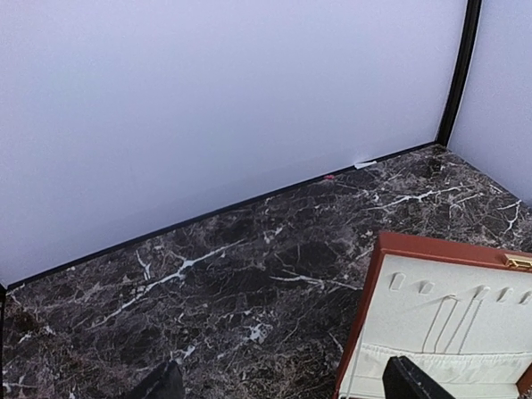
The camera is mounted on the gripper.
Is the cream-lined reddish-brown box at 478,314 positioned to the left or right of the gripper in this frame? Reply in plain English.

In the photo, the cream-lined reddish-brown box at 478,314 is found to the right of the gripper.

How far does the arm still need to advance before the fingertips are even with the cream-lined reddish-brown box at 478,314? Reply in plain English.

The remaining forward travel before the fingers are even with the cream-lined reddish-brown box at 478,314 is 10.4 centimetres.

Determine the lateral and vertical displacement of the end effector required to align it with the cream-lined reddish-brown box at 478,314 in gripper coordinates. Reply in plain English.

To line the gripper up with the cream-lined reddish-brown box at 478,314 in its own frame, it should move 17.3 centimetres to the right and 8.2 centimetres down.

